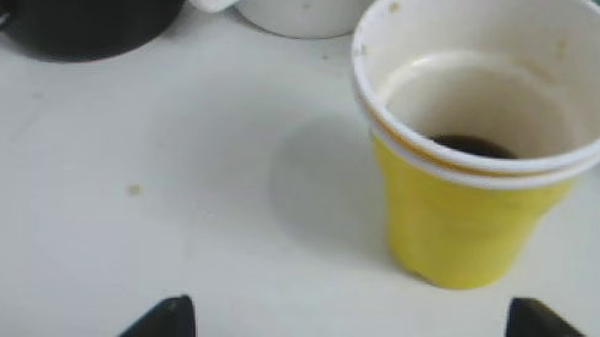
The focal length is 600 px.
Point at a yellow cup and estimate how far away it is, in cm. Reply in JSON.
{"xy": [463, 213], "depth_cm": 16.0}
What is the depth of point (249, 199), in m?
0.23
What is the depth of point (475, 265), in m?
0.19
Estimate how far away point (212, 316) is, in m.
0.20
